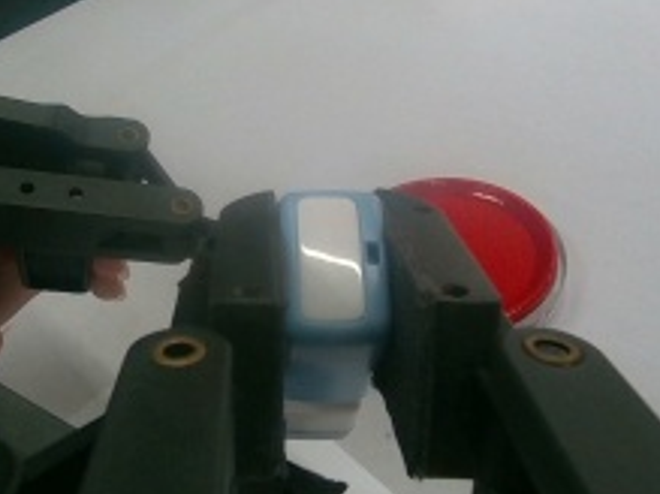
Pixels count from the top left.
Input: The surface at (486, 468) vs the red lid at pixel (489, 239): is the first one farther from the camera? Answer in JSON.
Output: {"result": false}
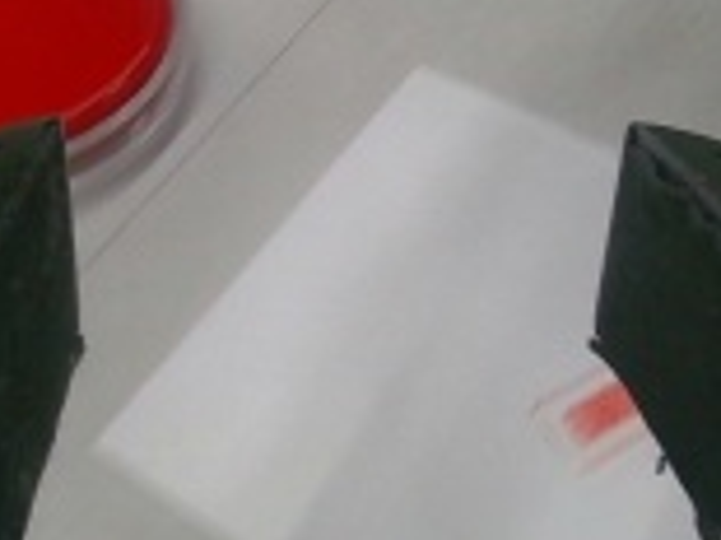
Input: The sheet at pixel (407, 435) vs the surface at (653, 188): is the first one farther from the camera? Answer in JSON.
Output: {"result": true}
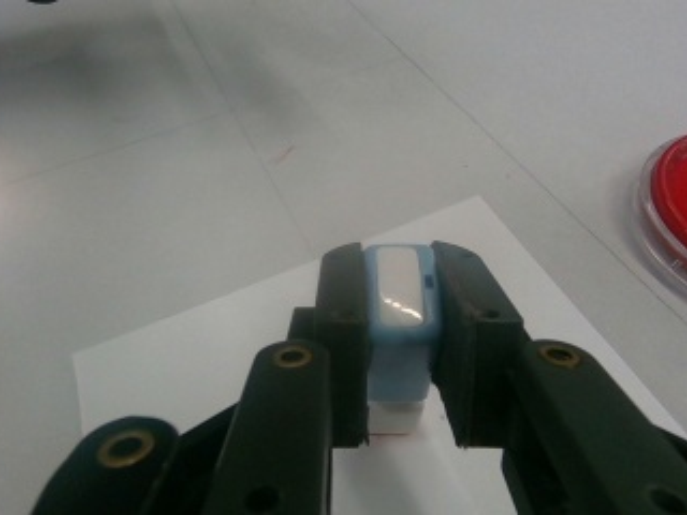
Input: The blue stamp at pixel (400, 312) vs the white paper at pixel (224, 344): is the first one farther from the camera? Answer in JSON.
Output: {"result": false}
